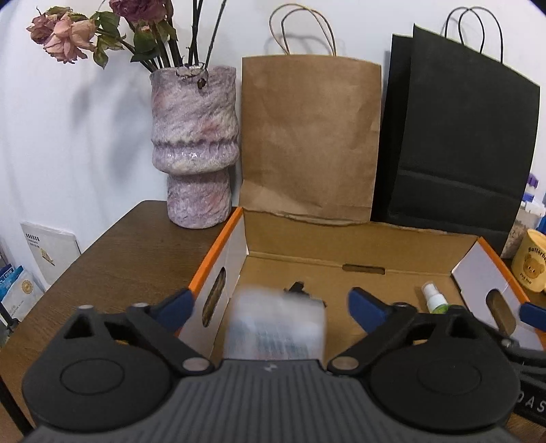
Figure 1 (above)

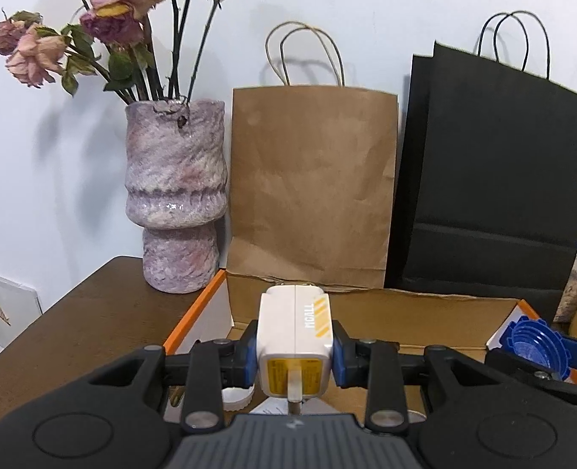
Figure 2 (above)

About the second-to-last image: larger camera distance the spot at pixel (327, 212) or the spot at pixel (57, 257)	the spot at pixel (57, 257)
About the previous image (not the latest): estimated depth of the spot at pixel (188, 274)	29.6 cm
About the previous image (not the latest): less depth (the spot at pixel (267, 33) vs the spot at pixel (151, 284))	the spot at pixel (151, 284)
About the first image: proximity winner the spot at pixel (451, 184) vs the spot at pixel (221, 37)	the spot at pixel (451, 184)
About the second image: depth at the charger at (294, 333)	12.3 cm
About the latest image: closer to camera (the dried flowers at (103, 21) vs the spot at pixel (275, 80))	the dried flowers at (103, 21)
